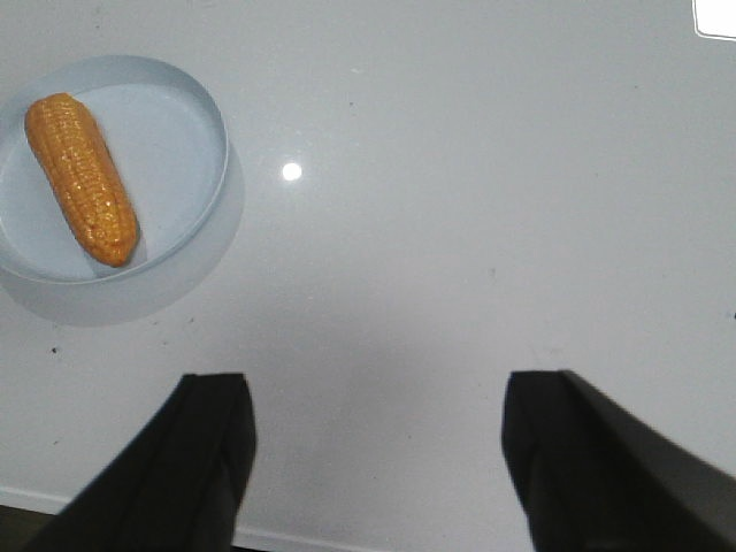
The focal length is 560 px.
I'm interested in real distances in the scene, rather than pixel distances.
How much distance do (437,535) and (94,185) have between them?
0.296 m

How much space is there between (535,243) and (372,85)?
6.80 inches

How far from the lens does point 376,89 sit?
1.422 feet

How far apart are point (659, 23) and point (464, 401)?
0.339 meters

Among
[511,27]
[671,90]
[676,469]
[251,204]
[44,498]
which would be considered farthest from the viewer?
[511,27]

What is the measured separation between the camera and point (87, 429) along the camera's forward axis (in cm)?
34.2

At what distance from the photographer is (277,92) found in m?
0.436

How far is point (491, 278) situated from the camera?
37.1 centimetres

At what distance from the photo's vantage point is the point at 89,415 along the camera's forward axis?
13.60 inches

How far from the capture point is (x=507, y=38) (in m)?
0.448

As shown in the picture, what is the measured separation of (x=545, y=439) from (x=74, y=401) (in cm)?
33.6

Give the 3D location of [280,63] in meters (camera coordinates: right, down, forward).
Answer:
(-0.066, -0.156, 0.446)

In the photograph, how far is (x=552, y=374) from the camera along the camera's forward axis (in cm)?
10.2

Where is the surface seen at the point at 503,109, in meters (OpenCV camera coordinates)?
(0.103, -0.114, 0.423)

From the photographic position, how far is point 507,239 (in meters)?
0.382

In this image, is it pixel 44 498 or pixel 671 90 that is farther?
pixel 671 90

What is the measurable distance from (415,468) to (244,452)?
0.249 metres

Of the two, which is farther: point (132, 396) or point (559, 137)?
point (559, 137)

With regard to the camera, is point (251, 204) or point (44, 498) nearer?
point (44, 498)

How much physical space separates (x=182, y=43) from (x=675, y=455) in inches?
18.43

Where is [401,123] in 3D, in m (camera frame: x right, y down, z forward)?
(0.028, -0.103, 0.421)

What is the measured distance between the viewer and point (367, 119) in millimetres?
423

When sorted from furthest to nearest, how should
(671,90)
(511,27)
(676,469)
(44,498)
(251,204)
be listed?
(511,27)
(671,90)
(251,204)
(44,498)
(676,469)
